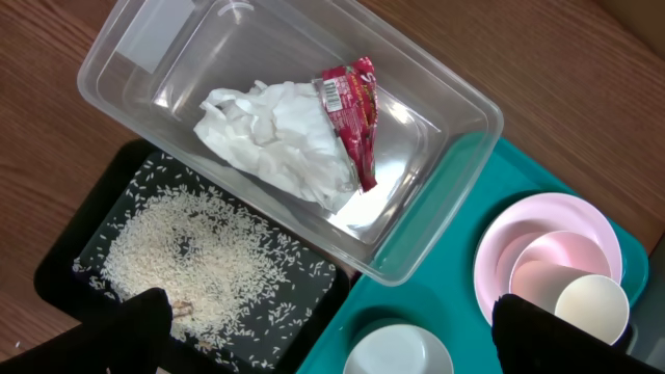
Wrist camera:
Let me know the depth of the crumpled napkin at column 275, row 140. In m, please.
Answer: 0.344 m
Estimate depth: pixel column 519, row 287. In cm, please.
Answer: 37.1 cm
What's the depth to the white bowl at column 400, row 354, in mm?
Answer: 397 mm
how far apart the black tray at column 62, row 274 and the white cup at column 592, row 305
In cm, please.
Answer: 53.9 cm
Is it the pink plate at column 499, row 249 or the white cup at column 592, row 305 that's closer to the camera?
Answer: the white cup
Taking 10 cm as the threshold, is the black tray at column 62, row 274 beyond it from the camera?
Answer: yep
